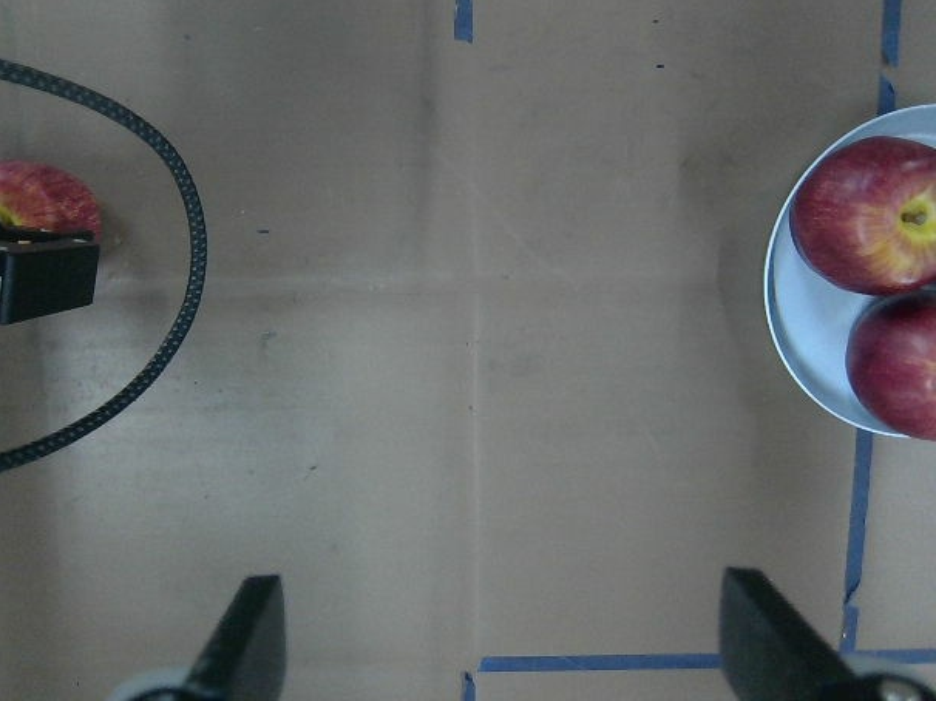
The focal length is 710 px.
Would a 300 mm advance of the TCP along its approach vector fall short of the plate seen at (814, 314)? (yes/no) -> No
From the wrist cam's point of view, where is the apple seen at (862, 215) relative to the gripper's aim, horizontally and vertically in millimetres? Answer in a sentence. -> The horizontal and vertical correction to target the apple seen at (862, 215) is 185 mm right and 96 mm up.
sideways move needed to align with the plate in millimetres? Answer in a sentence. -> With respect to the gripper tips, the lateral displacement of the plate is 196 mm right.
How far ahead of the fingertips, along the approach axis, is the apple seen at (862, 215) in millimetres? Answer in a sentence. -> The approach depth from the fingertips to the apple seen at (862, 215) is about 186 mm.
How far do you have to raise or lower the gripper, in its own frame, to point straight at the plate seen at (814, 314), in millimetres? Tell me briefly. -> Move the gripper 45 mm up.
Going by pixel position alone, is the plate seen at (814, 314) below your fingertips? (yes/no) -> No.
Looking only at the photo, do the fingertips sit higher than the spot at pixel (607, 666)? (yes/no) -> Yes.
